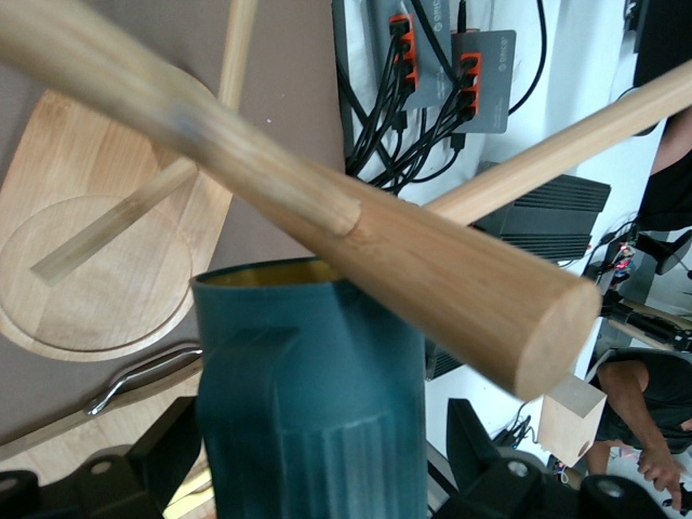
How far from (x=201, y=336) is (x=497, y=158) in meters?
0.491

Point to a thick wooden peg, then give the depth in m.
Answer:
(433,271), 0.079 m

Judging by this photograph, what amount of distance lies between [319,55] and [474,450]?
0.309 meters

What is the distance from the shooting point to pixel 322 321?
0.103 m

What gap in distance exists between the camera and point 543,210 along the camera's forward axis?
0.527 metres

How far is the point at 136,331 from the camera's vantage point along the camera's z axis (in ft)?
1.055

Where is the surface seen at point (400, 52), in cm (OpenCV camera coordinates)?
(4.0, -16.4, 32.3)

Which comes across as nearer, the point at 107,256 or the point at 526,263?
the point at 526,263

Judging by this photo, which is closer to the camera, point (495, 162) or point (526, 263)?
point (526, 263)

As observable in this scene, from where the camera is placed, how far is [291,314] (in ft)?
0.337

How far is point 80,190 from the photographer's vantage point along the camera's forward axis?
26.4 centimetres

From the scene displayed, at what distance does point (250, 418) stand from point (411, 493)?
58mm

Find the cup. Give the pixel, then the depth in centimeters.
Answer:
[314,401], 10.2 centimeters

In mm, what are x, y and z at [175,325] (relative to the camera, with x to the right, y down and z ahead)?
(-145, 51, 348)

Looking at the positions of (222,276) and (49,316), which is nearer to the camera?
(222,276)

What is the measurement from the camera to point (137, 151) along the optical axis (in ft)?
0.895

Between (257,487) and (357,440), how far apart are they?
2.7cm

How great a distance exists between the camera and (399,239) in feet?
0.285

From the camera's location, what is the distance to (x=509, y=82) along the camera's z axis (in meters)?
0.392
